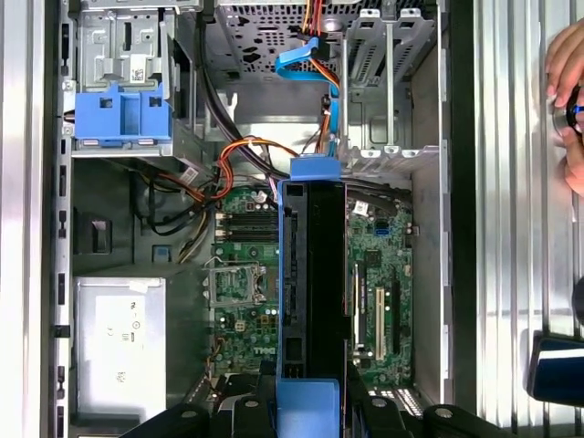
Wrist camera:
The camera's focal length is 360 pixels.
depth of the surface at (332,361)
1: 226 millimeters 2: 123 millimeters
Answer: 2: 123 millimeters
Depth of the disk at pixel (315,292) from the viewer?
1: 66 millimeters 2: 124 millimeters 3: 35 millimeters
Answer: 2: 124 millimeters
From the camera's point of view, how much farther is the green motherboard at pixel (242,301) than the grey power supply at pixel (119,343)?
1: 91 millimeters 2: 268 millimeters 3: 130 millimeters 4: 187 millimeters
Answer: 3: 130 millimeters
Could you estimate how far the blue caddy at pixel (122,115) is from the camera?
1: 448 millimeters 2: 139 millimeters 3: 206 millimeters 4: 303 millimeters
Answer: 4: 303 millimeters
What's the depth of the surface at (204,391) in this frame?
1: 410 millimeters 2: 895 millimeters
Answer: 1: 410 millimeters
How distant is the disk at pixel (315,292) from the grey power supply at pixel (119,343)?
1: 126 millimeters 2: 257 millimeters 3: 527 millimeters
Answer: 2: 257 millimeters
